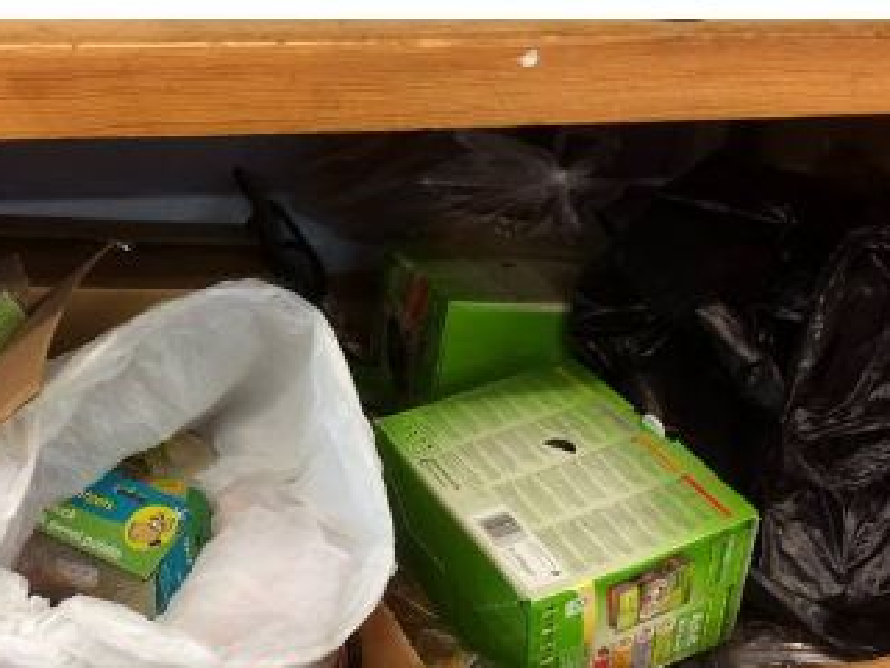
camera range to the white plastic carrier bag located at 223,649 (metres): 1.2
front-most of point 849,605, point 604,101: point 604,101
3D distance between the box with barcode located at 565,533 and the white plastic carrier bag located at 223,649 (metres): 0.2
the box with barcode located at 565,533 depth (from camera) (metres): 1.3
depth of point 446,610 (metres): 1.3
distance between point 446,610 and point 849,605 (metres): 0.3
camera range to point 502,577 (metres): 1.2
